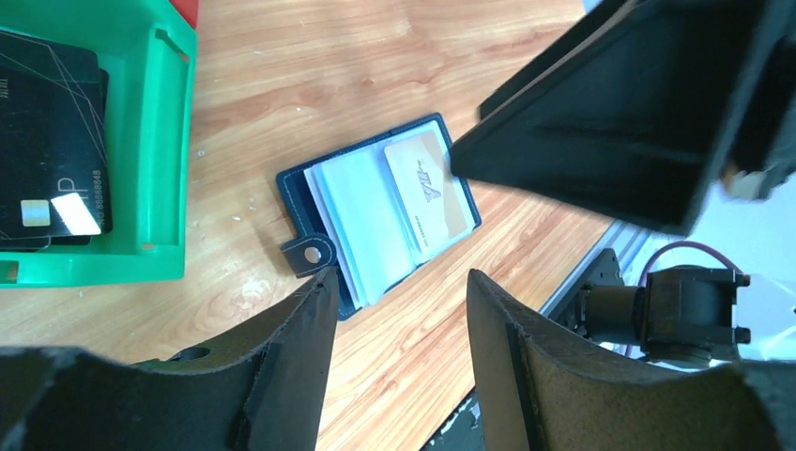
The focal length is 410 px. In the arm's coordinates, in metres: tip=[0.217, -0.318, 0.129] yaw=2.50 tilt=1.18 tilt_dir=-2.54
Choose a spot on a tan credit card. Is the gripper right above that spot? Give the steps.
Tan credit card: at (416, 154)
Where the gripper would land: (276, 285)
Gap right in the image: about 0.096 m
Gap up in the image: about 0.102 m
Image right, in the arm's axes = (cos(yaw), sin(yaw)) = (cos(2.50), sin(2.50)) = (-0.801, 0.598)
Image up, in the arm's axes = (-sin(yaw), cos(yaw)) = (-0.598, -0.801)
Move = gap right * image right + gap up * image up = 0.096 * (-0.801, 0.598) + 0.102 * (-0.598, -0.801) = (-0.138, -0.024) m
New position = tip + move = (0.217, -0.318) + (-0.138, -0.024) = (0.079, -0.342) m
Distance to move = sqrt((-0.138)^2 + (-0.024)^2) = 0.140 m
Lined up (within 0.02 m)? 0.140 >= 0.02, so no
